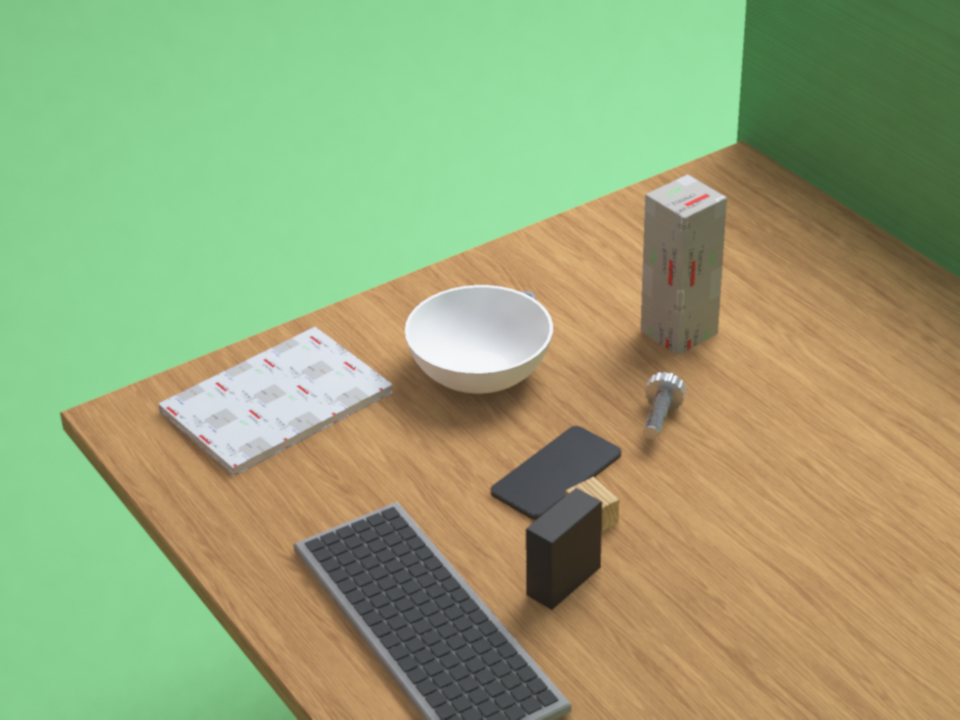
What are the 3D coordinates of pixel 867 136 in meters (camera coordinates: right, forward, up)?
(0.515, 2.525, 0.297)

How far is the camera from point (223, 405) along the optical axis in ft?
7.465

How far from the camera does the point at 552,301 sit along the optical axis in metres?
2.452

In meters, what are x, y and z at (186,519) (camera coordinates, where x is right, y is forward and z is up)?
(-0.329, 2.134, -0.179)

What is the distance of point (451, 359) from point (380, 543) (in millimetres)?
352

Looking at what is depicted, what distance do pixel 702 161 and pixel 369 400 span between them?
2.314 ft

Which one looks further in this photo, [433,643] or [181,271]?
[181,271]

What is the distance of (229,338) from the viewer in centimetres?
345.3

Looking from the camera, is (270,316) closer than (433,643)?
No

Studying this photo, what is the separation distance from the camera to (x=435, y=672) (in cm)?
191.7

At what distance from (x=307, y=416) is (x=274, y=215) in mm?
1575

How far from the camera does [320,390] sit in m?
2.294

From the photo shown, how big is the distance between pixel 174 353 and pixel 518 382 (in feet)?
4.215

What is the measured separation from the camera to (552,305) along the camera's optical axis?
244.5 cm

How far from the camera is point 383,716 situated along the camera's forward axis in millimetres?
1894

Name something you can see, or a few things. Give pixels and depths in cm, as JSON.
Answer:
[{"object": "bowl", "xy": [479, 337], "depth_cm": 237.5}, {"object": "phone", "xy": [555, 471], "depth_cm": 217.3}]

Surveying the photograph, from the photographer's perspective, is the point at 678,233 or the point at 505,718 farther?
the point at 678,233

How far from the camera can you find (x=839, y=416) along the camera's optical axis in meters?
2.253
